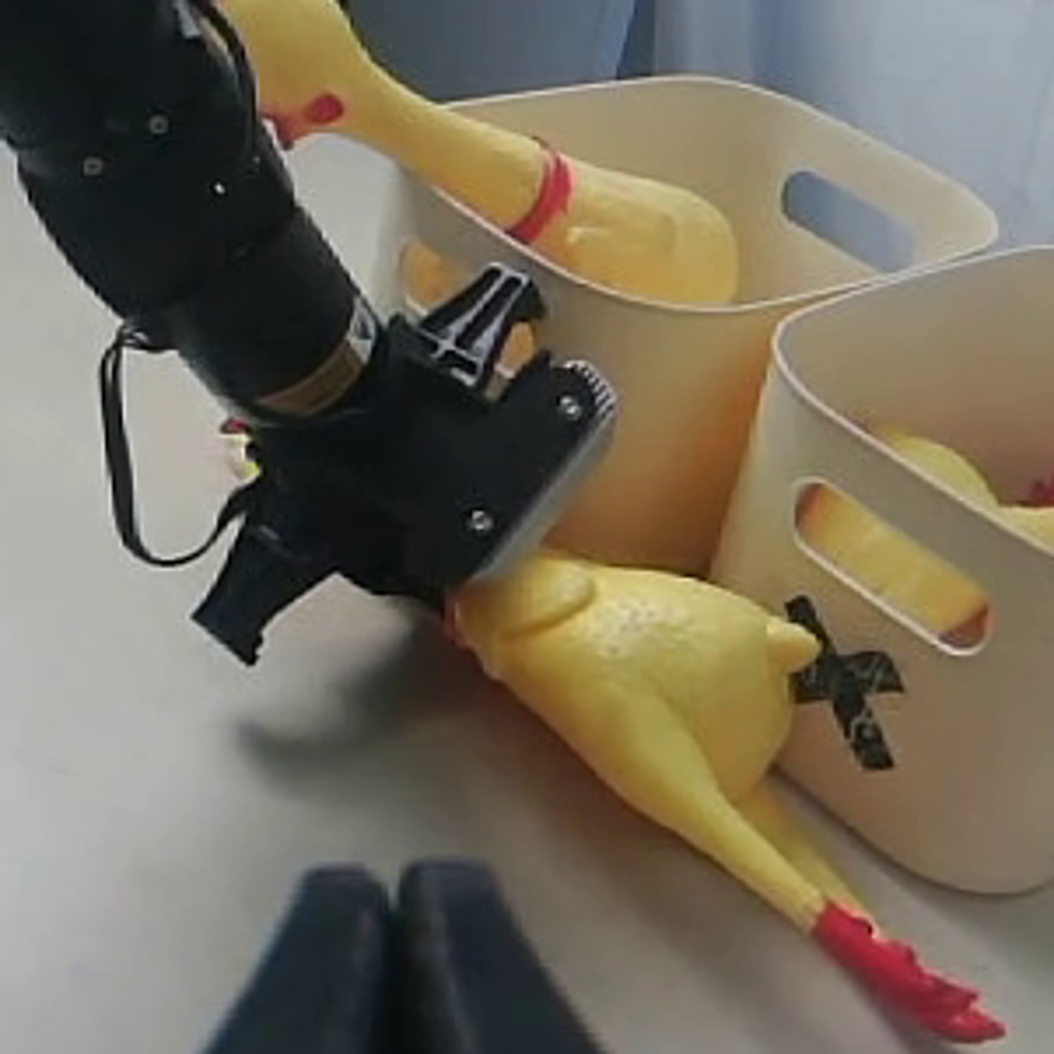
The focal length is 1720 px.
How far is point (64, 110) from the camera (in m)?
0.42
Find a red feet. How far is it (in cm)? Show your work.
Pixel: (947, 1006)
Edges: (816, 920), (994, 1039)
Size in pixels = √((994 - 816)² + (1039 - 920)²) = 214 px
Actual size ≈ 6.4 cm
Depth = focal length × actual size / size in pixels = 1720 × 6.4 / 214 = 51.4 cm
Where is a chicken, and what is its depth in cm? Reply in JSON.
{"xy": [660, 674], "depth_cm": 54.4}
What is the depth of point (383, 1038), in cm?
9.4
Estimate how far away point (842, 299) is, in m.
0.62
